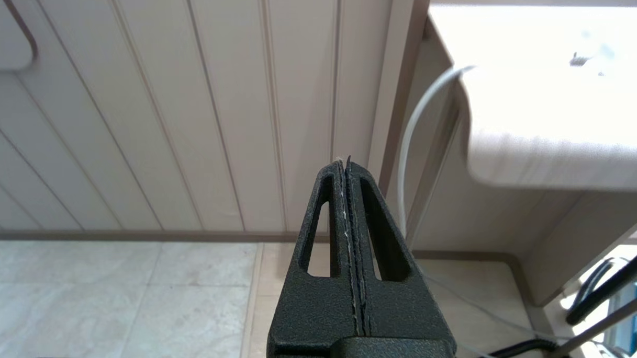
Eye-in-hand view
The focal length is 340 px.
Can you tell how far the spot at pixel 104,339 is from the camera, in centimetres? That's 79.7 cm.
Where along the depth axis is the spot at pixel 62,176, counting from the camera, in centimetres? The spot at pixel 62,176 sits about 80.8 cm away.
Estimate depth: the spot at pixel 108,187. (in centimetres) 83.9 cm.
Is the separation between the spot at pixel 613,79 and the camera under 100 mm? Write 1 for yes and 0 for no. 0
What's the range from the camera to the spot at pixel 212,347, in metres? The camera is 0.786 m from the spot at pixel 212,347.
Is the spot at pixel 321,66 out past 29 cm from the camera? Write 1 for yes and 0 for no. 1
